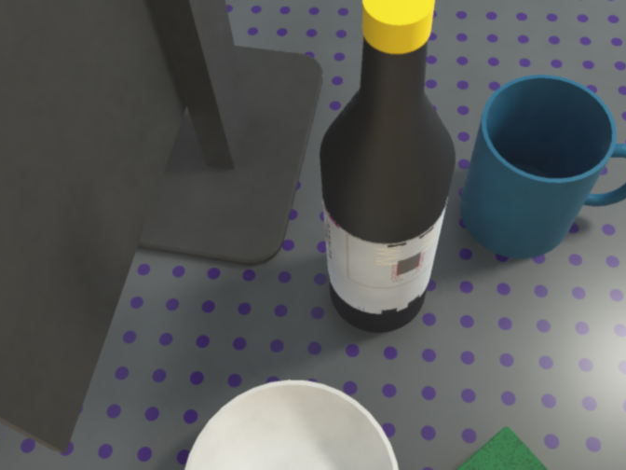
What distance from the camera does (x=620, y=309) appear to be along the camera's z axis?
0.54m

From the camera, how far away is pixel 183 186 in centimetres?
60.5

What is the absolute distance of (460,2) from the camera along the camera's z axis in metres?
0.70

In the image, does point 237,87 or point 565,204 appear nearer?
point 565,204

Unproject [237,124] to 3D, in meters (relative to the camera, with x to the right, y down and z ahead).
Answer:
(-0.063, -0.092, 0.595)

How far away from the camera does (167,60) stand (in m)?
0.49

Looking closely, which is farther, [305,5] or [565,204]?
[305,5]

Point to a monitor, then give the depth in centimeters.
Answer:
[77,180], 39.0 centimeters

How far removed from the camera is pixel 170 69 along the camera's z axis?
19.65 inches

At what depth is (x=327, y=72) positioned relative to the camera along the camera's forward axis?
0.67 m

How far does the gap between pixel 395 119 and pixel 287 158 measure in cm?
27.5

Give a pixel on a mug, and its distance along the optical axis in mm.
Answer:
(541,145), 575 mm

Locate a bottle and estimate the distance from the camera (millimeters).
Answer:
(386, 174), 366 millimeters

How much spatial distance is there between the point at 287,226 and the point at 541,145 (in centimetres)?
21.6

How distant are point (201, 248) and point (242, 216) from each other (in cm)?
4.3

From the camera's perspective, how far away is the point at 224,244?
57.7 centimetres

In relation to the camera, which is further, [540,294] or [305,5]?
[305,5]

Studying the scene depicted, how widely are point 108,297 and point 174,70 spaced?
169mm

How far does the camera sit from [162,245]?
579 millimetres

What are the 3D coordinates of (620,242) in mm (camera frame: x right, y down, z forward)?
(247, 6, 570)
